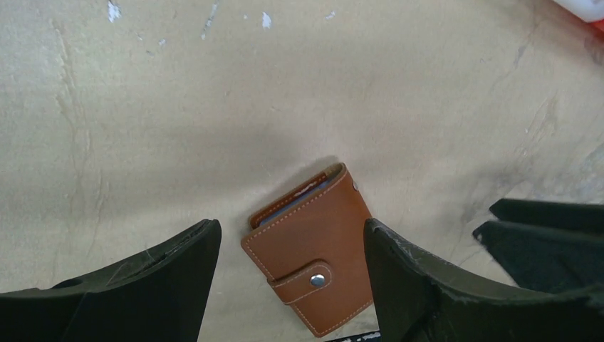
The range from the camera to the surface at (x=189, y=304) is 0.108 m.
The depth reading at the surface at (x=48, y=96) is 0.141 m.
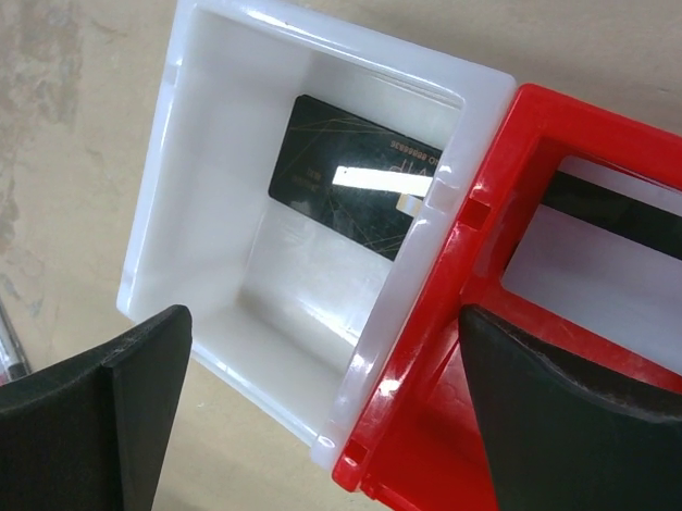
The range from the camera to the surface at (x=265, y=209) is 0.256 m.
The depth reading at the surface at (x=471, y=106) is 0.136 m.
